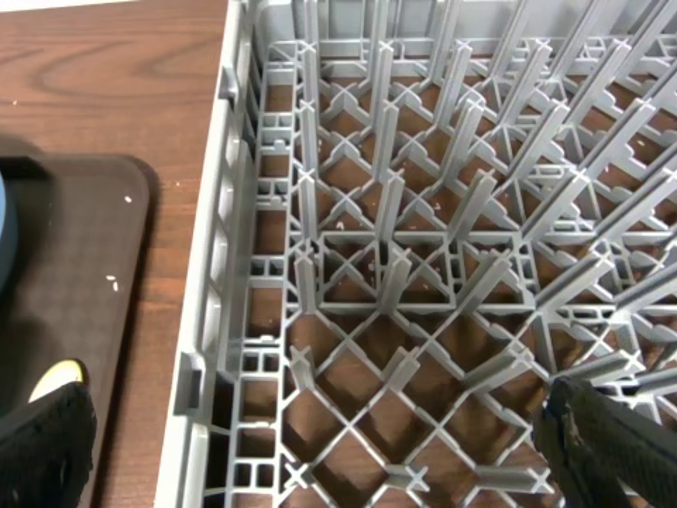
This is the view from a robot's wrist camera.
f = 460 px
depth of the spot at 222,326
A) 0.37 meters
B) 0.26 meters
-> B
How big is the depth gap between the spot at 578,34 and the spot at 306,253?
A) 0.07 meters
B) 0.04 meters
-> A
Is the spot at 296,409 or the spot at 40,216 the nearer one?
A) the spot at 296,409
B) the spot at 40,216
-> A
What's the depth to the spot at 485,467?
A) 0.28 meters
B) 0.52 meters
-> A
